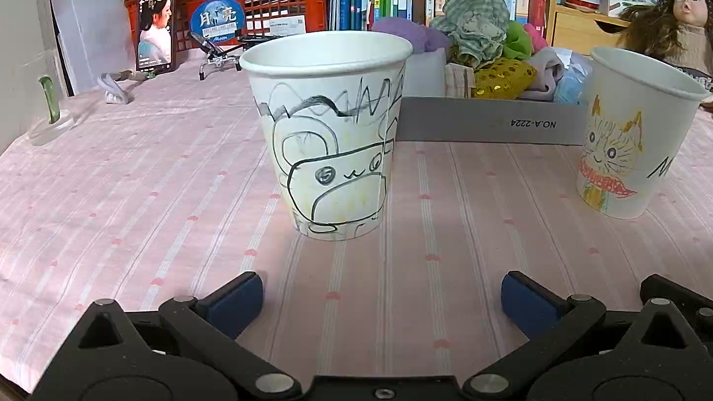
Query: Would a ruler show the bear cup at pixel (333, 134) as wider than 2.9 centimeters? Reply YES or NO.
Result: YES
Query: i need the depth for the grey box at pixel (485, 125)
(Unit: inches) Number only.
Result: 10.0
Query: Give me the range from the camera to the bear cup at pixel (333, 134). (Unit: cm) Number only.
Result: 14.3
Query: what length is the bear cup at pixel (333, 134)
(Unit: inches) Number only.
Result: 4.2
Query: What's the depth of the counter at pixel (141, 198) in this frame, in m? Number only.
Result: 0.205
